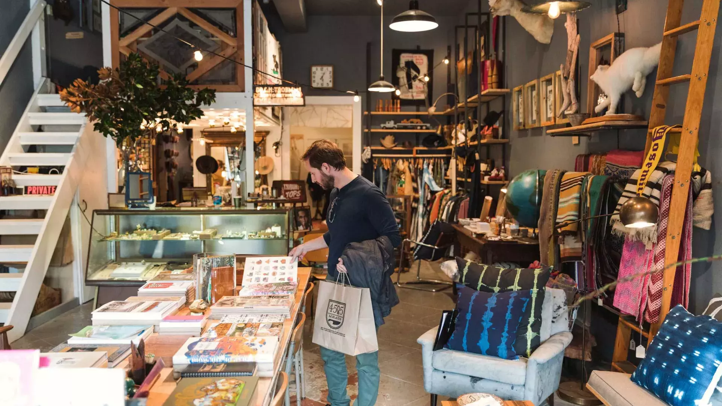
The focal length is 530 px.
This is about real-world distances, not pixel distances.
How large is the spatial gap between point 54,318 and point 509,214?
4956 mm

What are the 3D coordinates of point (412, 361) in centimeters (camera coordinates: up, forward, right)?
(-126, 423, 41)

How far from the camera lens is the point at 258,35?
23.4 feet

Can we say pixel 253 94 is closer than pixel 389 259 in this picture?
No

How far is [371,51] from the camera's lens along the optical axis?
962cm

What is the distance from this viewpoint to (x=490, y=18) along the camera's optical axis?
7430 millimetres

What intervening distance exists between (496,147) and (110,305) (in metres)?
5.94

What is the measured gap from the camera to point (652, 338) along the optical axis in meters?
3.04

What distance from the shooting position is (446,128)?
899cm

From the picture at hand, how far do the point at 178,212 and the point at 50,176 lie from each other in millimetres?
1792

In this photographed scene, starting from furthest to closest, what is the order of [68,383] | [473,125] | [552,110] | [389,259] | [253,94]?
[473,125] > [253,94] > [552,110] > [389,259] > [68,383]

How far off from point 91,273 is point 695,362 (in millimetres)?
5084

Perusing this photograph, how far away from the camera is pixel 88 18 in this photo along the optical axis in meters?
8.39

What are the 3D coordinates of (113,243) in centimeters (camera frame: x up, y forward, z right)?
(-42, 555, -260)

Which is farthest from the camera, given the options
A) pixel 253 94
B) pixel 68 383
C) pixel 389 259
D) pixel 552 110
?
pixel 253 94

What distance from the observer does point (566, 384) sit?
12.3ft

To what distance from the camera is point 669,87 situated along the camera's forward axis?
3303 millimetres

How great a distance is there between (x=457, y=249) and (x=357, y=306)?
4.79m

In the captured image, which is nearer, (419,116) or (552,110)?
(552,110)

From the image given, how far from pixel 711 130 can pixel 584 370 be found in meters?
1.71

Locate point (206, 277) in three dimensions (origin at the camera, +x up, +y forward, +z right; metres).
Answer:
(-0.38, 2.70, -0.79)

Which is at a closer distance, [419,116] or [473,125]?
[473,125]

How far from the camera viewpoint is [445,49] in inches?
380
